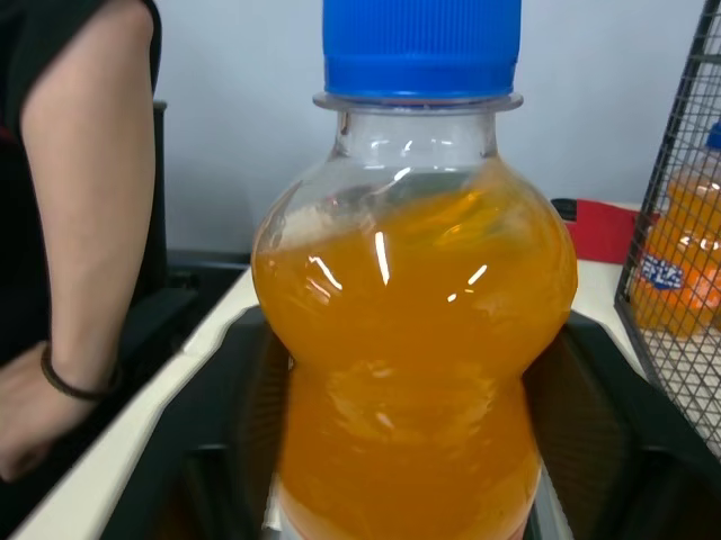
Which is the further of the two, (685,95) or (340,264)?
(685,95)

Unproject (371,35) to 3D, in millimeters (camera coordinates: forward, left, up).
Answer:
(59, -2, 32)

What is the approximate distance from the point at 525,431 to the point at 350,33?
75 mm

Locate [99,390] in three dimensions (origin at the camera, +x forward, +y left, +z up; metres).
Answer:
(0.350, 0.206, -0.095)

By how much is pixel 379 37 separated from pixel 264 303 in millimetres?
44

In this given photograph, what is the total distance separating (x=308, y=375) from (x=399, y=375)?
0.67 inches

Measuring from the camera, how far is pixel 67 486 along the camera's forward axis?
248 millimetres

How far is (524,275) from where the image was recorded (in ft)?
0.22

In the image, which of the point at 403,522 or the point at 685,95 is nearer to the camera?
the point at 403,522

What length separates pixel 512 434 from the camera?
0.08 metres

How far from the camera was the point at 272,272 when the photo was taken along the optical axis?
7.2cm

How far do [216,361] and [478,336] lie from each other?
0.135ft

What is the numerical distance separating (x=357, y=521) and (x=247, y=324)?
0.04 metres

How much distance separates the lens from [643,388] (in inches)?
2.50

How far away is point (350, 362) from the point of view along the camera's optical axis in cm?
7.0

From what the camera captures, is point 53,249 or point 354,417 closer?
point 354,417

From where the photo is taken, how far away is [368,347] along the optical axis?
68 millimetres

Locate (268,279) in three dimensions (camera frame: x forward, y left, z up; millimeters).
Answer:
(73, 15, -1)

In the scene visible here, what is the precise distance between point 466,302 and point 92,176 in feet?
1.05

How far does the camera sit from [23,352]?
37.9cm

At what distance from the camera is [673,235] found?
320 millimetres
